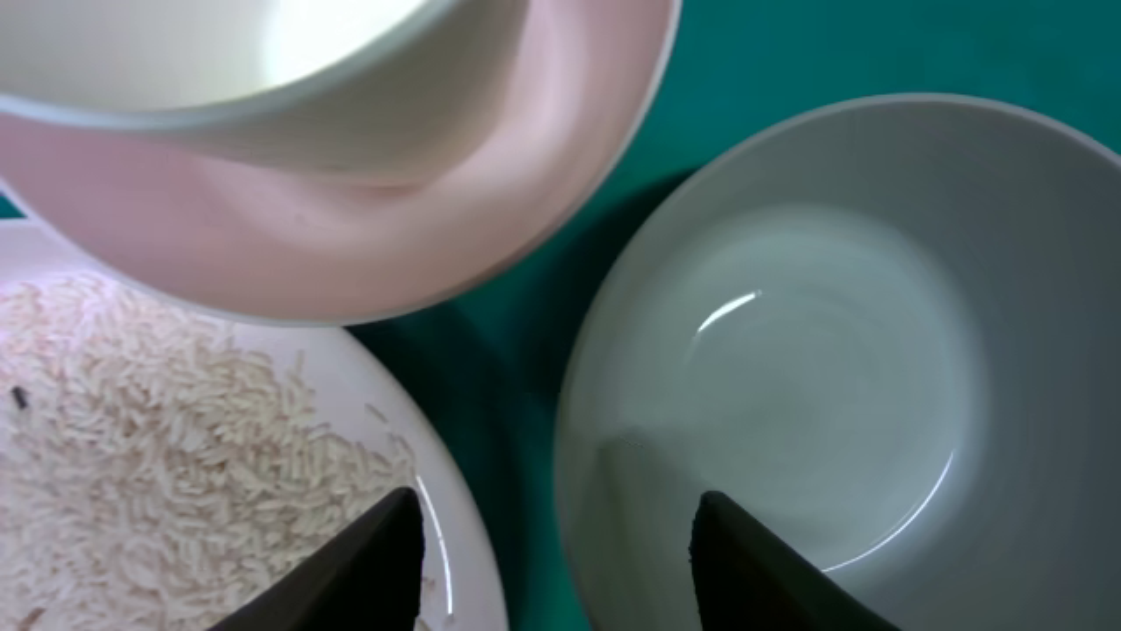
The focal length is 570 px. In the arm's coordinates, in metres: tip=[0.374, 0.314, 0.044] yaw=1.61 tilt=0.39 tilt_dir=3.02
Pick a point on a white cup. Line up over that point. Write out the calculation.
White cup: pixel (282, 55)
Spot straight below the gripper: (543, 446)
Gap right in the picture ≈ -0.062 m
Gap up in the picture ≈ 0.094 m
Picture right, in the arm's axes = (cos(yaw), sin(yaw)) = (cos(1.61), sin(1.61)) = (-0.039, 0.999)
Picture up, in the arm's axes = (-sin(yaw), cos(yaw)) = (-0.999, -0.039)
Move = gap right × picture right + gap up × picture up = -0.062 × (-0.039, 0.999) + 0.094 × (-0.999, -0.039) = (-0.091, -0.066) m
Goal = tip + move = (0.374, 0.314) + (-0.091, -0.066) = (0.283, 0.248) m
Length of the move = √((-0.091)² + (-0.066)²) = 0.112 m
Already lined up (within 0.02 m)? 0.112 ≥ 0.02, so no
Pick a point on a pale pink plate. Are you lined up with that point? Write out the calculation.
Pale pink plate: pixel (258, 244)
Spot straight below the gripper: (543, 446)
Gap right in the picture ≈ -0.060 m
Gap up in the picture ≈ 0.047 m
Picture right, in the arm's axes = (cos(yaw), sin(yaw)) = (cos(1.61), sin(1.61)) = (-0.039, 0.999)
Picture up, in the arm's axes = (-sin(yaw), cos(yaw)) = (-0.999, -0.039)
Move = gap right × picture right + gap up × picture up = -0.060 × (-0.039, 0.999) + 0.047 × (-0.999, -0.039) = (-0.045, -0.062) m
Goal = tip + move = (0.374, 0.314) + (-0.045, -0.062) = (0.329, 0.252) m
Length of the move = √((-0.045)² + (-0.062)²) = 0.077 m
Lined up (within 0.02 m)? 0.077 ≥ 0.02, so no
